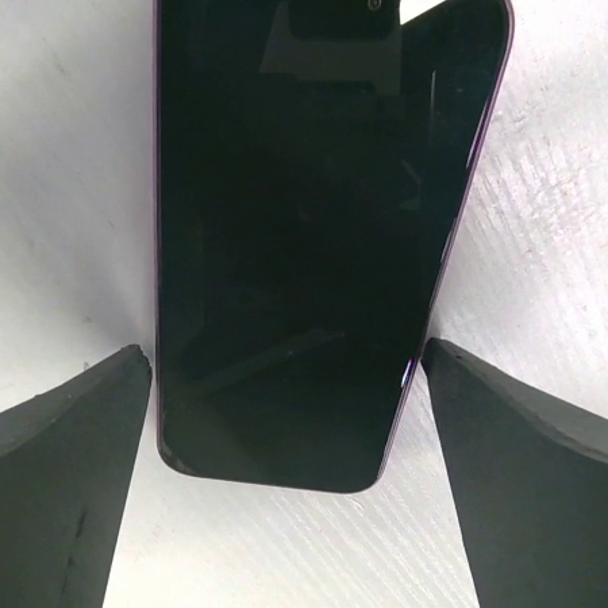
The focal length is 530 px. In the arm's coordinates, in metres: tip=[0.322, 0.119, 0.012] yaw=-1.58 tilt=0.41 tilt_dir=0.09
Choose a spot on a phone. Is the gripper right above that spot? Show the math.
Phone: pixel (327, 87)
Spot straight below the gripper: (287, 353)
Gap right in the picture ≈ 0.009 m
Gap up in the picture ≈ 0.071 m
Picture right, in the arm's axes = (cos(yaw), sin(yaw)) = (cos(-1.58), sin(-1.58)) = (-0.009, -1.000)
Picture up, in the arm's axes = (-sin(yaw), cos(yaw)) = (1.000, -0.009)
Move = gap right * picture right + gap up * picture up = 0.009 * (-0.009, -1.000) + 0.071 * (1.000, -0.009) = (0.071, -0.010) m
Target = tip + move = (0.322, 0.119) + (0.071, -0.010) = (0.393, 0.109) m
Distance to move = sqrt(0.071^2 + (-0.010)^2) = 0.072 m
Lined up (within 0.02 m)? 0.072 >= 0.02, so no
